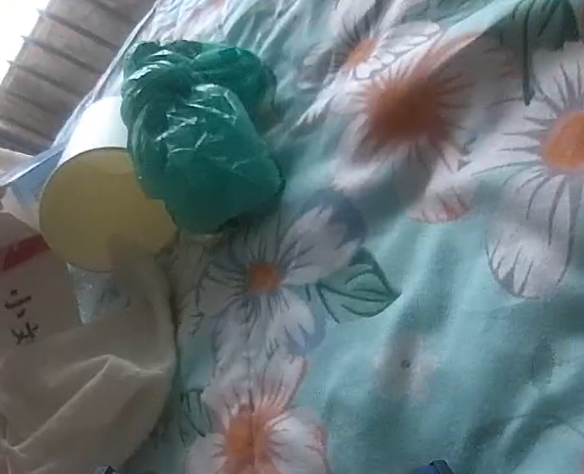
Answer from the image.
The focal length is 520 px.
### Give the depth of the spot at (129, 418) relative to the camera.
roughly 20.4 centimeters

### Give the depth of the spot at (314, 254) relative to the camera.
roughly 17.4 centimeters

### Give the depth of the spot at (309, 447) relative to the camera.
roughly 14.2 centimeters

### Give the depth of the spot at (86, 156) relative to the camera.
roughly 22.9 centimeters

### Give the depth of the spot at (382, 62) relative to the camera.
roughly 17.9 centimeters

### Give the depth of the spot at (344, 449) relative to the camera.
roughly 13.4 centimeters

